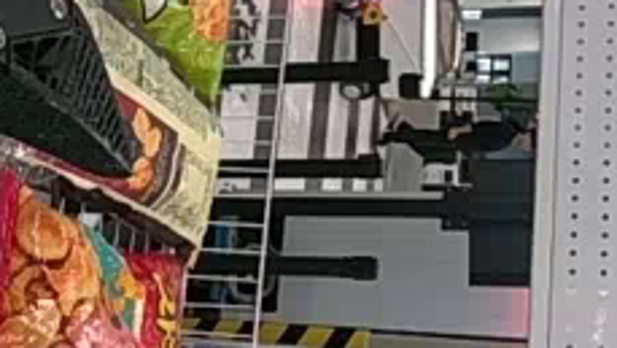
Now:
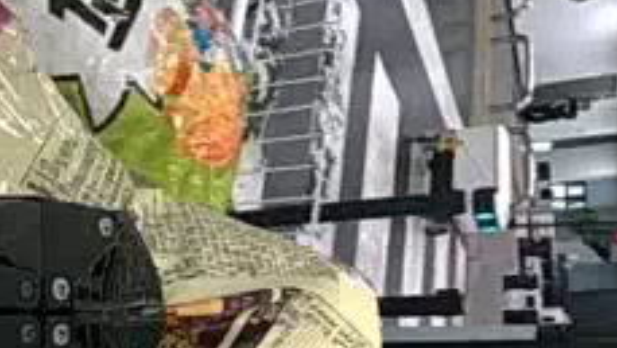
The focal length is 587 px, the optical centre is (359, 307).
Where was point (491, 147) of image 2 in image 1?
[418, 13]
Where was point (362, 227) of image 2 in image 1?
[285, 91]
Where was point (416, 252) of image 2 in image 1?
[340, 118]
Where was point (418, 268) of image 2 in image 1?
[342, 133]
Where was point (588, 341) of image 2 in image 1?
[483, 200]
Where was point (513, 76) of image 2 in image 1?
out of view
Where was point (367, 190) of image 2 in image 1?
[292, 52]
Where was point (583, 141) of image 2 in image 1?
[511, 12]
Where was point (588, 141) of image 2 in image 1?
[517, 12]
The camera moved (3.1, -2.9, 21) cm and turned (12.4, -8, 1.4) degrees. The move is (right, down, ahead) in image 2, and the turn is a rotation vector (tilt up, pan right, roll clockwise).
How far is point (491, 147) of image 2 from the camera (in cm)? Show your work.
In image 1: (418, 13)
Lens distortion: small
Corrected for the turn = (418, 13) rotated by (-12.4, 8, -1.4) degrees = (489, 152)
Disparity in y = 152 - 147 = 5 px, too small to triangulate
Depth by eye: about 434.2 cm
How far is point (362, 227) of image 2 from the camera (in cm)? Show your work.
In image 1: (285, 91)
Lens distortion: small
Corrected for the turn = (285, 91) rotated by (-12.4, 8, -1.4) degrees = (366, 229)
Disparity in x = 366 - 362 = 4 px, too small to triangulate
Depth by eye: about 356.6 cm
